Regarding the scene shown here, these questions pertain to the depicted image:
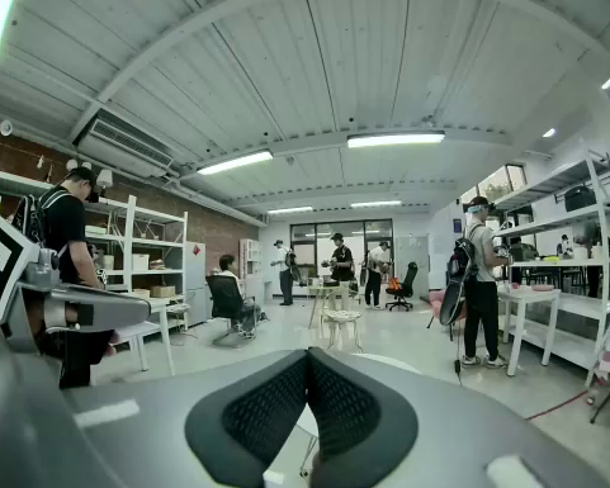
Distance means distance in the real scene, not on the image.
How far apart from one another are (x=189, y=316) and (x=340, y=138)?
140.24 inches

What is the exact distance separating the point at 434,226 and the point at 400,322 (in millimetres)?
3313

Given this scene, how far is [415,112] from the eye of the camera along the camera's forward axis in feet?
6.222

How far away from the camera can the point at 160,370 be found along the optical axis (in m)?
1.463

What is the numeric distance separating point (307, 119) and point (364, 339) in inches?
117.13

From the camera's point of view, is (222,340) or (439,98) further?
(222,340)

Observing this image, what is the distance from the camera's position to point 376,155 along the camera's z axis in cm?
291.7

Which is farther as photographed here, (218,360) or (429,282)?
(429,282)

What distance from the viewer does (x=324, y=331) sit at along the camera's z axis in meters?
2.812

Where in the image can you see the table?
[387, 359]

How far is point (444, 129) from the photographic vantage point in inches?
80.48

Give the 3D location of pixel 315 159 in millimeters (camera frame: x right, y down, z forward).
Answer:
(166, -1429, 3104)

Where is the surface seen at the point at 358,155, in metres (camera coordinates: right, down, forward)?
(0.860, -1.459, 2.951)

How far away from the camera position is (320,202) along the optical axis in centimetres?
498.4

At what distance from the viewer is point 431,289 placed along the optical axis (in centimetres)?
453.0

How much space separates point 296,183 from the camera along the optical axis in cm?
401.3

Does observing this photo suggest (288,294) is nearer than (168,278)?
No

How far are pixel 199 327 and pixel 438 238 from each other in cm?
600.8
